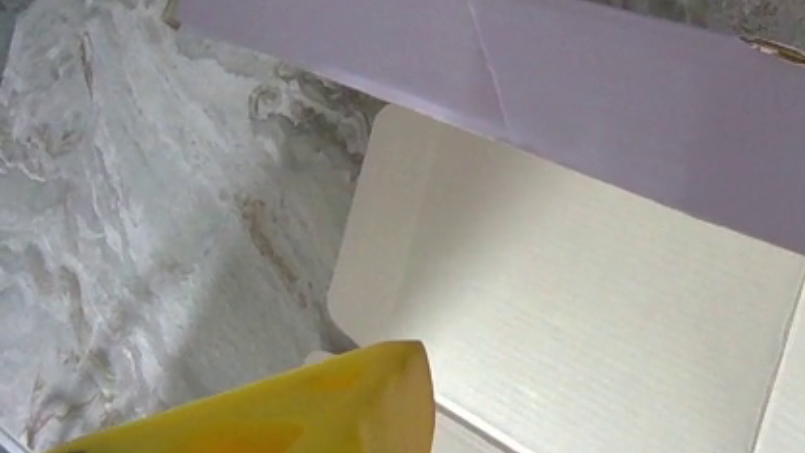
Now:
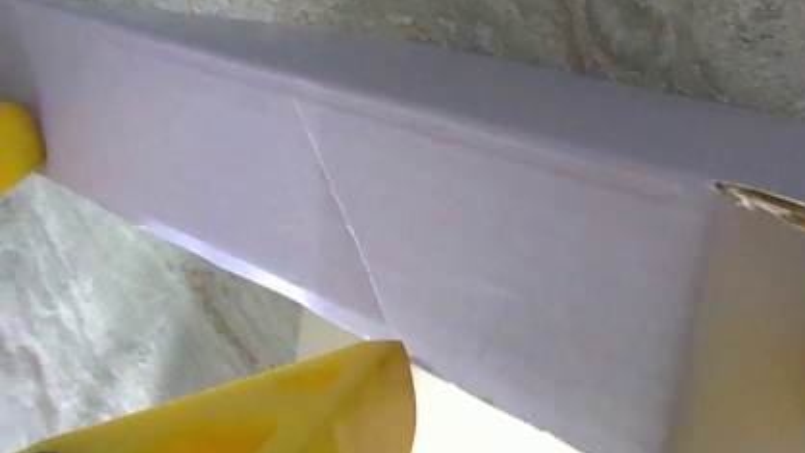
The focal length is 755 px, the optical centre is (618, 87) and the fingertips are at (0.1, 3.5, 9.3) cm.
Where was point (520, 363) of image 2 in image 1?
[602, 142]
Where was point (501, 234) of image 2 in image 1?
[606, 72]
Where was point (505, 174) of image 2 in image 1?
[613, 36]
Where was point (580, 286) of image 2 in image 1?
[654, 99]
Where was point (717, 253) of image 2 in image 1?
[738, 76]
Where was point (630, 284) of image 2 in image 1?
[686, 95]
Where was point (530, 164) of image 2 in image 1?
[630, 30]
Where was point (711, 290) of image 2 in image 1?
[733, 97]
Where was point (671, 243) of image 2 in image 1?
[710, 68]
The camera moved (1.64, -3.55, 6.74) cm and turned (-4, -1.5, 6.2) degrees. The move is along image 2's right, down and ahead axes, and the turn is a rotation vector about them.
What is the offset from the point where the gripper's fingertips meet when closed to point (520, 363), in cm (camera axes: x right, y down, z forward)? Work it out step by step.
In image 1: (602, 142)
Lens distortion: small
With the camera's turn undone = (602, 142) rotated by (4, 1.5, -6.2) degrees = (625, 90)
Shift in y = 90 - 363 = -273 px
Pixels from centre = 90 - 87 = 3 px
Depth = (focal length * move down - pixels from centre * move ahead) / shift = (755 * (-3.55) - 3 * 6.74) / (-273) = (-2680.25 - 20.22) / (-273) = -2700.47 / (-273) = 9.9 cm
Right of the camera = (x - centre x) * depth / focal length = (520 - 618) * 9.9 / 755 = -1.3 cm
Down from the camera = (y - centre y) * depth / focal length = (363 - 87) * 9.9 / 755 = 3.6 cm
Offset = (right, down, depth) - fingertips = (-1.3, 3.6, 9.9) - (0.1, 3.5, 9.3) = (-1.4, 0.1, 0.6) cm
Would closing now pinch that exact spot? yes
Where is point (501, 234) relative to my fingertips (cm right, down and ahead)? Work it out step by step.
In image 1: (606, 72)
Lens distortion: small
With the camera's turn undone = (606, 72) rotated by (4, 1.5, -6.2) degrees = (621, 20)
Shift in y = 20 - 234 = -214 px
Pixels from centre = 20 - 87 = -67 px
Depth = (focal length * move down - pixels from centre * move ahead) / shift = (755 * (-3.55) - (-67) * 6.74) / (-214) = (-2680.25 - (-451.58)) / (-214) = -2228.67 / (-214) = 10.4 cm
Right of the camera = (x - centre x) * depth / focal length = (501 - 618) * 10.4 / 755 = -1.6 cm
Down from the camera = (y - centre y) * depth / focal length = (234 - 87) * 10.4 / 755 = 2.0 cm
Offset = (right, down, depth) - fingertips = (-1.6, 2.0, 10.4) - (0.1, 3.5, 9.3) = (-1.7, -1.5, 1.1) cm
Would closing now pinch that exact spot? no
